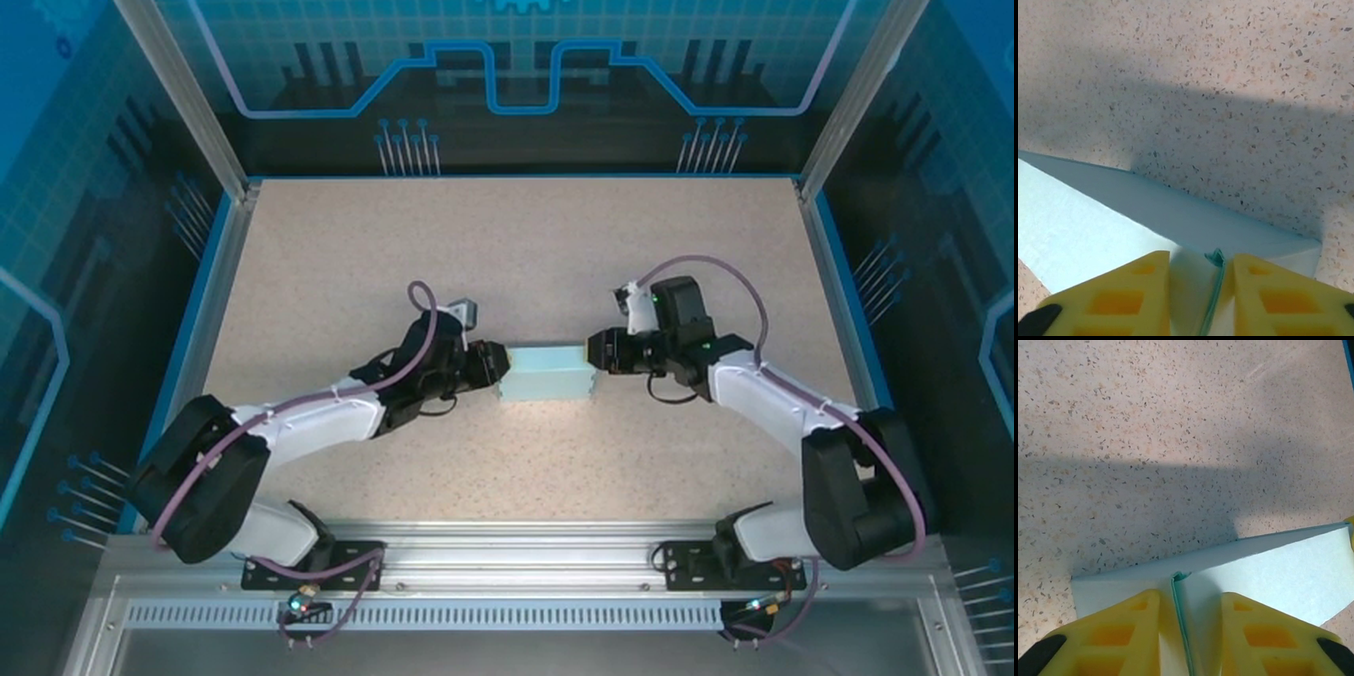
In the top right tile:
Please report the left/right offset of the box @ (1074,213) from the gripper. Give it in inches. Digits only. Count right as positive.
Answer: -2.0
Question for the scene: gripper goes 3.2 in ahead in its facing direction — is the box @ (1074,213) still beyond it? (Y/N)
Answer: N
